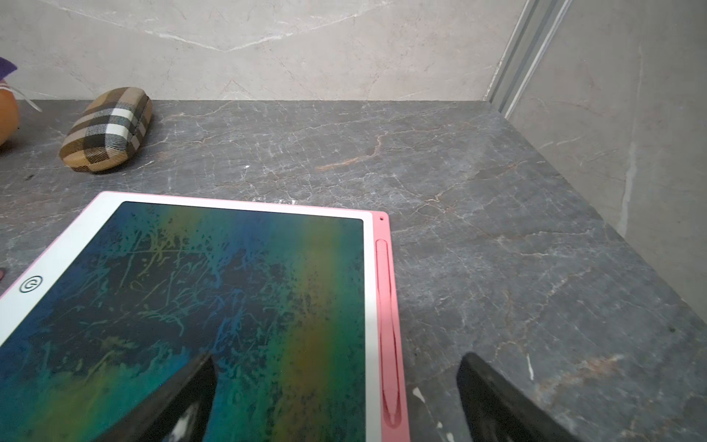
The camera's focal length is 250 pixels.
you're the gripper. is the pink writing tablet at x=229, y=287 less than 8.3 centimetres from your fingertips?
No
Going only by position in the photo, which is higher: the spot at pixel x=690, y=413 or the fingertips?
In the photo, the fingertips appear higher than the spot at pixel x=690, y=413.
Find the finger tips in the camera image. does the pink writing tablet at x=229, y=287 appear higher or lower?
In the camera image, the pink writing tablet at x=229, y=287 appears higher than the finger tips.
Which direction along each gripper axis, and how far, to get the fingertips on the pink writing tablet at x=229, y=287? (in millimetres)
It's 86 millimetres to the left, 35 millimetres down and 81 millimetres forward in the gripper's frame.
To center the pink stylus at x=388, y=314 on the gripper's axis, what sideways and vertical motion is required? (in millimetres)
In the end effector's frame, pointing the fingers straight at the pink stylus at x=388, y=314 calls for a shift of 31 millimetres to the right and 48 millimetres down.
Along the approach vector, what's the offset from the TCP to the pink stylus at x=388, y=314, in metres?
Still 0.070 metres.
